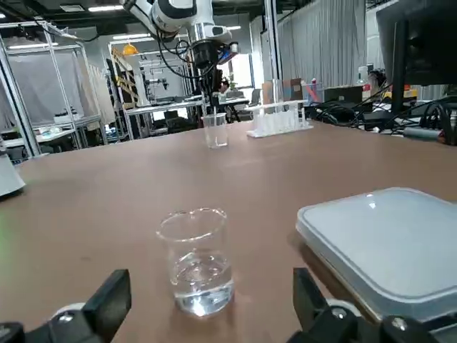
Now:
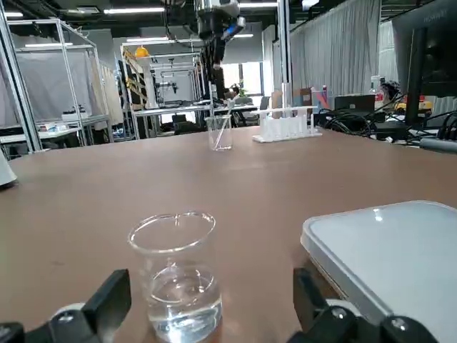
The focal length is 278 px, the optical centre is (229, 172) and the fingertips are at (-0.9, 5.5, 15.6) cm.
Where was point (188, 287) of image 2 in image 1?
[204, 270]
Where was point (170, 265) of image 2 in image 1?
[189, 252]
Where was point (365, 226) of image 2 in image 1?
[353, 212]
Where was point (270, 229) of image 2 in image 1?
[269, 219]
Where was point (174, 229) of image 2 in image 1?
[190, 222]
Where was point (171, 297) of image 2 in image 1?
[192, 278]
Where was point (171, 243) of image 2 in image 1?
[189, 234]
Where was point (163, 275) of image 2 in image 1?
[183, 261]
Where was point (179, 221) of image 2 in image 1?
[194, 215]
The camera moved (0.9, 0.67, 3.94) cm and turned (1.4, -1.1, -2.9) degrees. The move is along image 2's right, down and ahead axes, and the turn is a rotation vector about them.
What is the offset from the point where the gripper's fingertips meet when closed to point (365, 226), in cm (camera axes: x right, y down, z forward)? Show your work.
Match in image 1: (353, 212)
Lens distortion: small
With the camera's turn undone = (353, 212) rotated by (-1.4, 1.1, 2.9) degrees = (358, 226)
Shift in x = 358 - 365 = -7 px, too small to triangulate
Depth: about 23.1 cm
Right of the camera = (x - centre x) * depth / focal length = (365 - 229) * 23.1 / 278 = 11.3 cm
Down from the camera = (y - centre y) * depth / focal length = (226 - 172) * 23.1 / 278 = 4.5 cm
Offset = (right, down, depth) - fingertips = (11.3, 4.5, 23.1) - (-0.9, 5.5, 15.6) = (12.2, -1.0, 7.5) cm
If I closed now, would that point be between the fingertips? no
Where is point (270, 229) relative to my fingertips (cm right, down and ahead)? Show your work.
Match in image 1: (269, 219)
Lens distortion: small
With the camera's turn undone = (269, 219) rotated by (-1.4, 1.1, 2.9) degrees = (272, 228)
Shift in x = 272 - 270 = 2 px, too small to triangulate
Depth: about 32.2 cm
Right of the camera = (x - centre x) * depth / focal length = (270 - 229) * 32.2 / 278 = 4.7 cm
Down from the camera = (y - centre y) * depth / focal length = (229 - 172) * 32.2 / 278 = 6.6 cm
Offset = (right, down, depth) - fingertips = (4.7, 6.6, 32.2) - (-0.9, 5.5, 15.6) = (5.6, 1.1, 16.6) cm
If I closed now, would that point be between the fingertips? no
